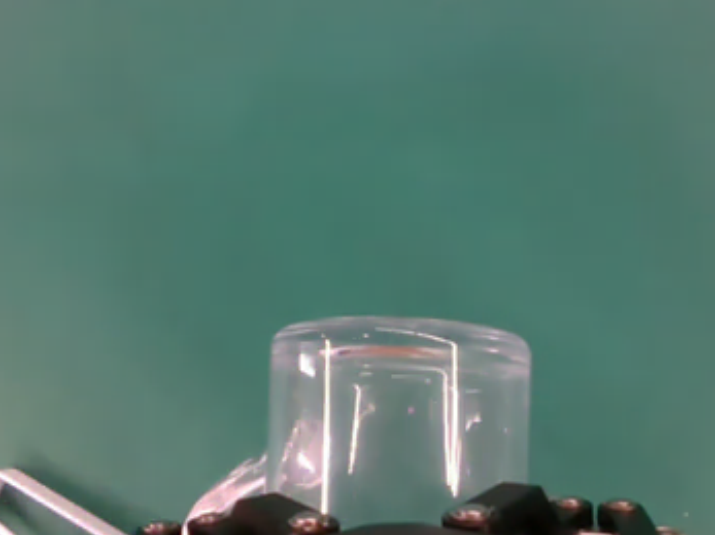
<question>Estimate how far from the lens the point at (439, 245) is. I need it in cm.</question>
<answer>41.2 cm, roughly.</answer>
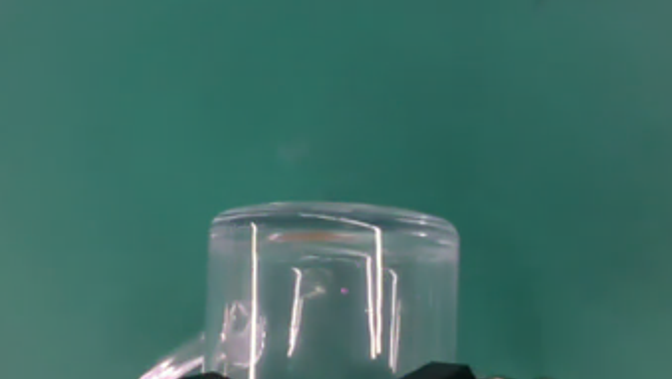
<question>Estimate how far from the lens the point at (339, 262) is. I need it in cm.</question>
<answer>27.5 cm, roughly.</answer>
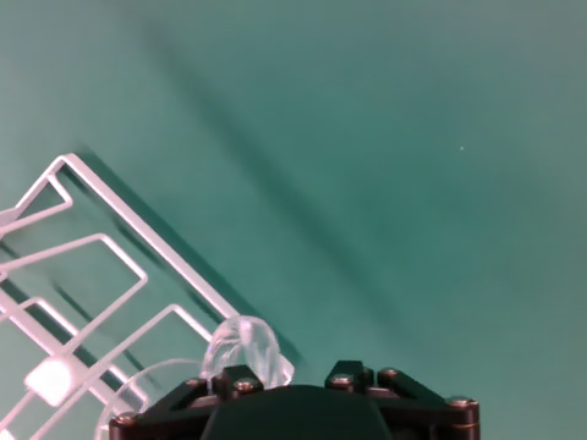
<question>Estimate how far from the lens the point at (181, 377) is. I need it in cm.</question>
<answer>44.6 cm, roughly.</answer>
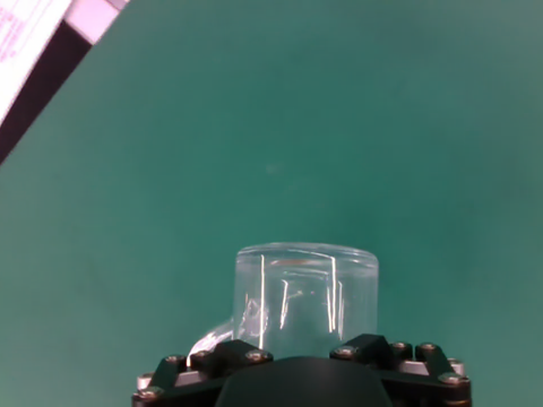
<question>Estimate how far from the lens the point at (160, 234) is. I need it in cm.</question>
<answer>40.7 cm, roughly.</answer>
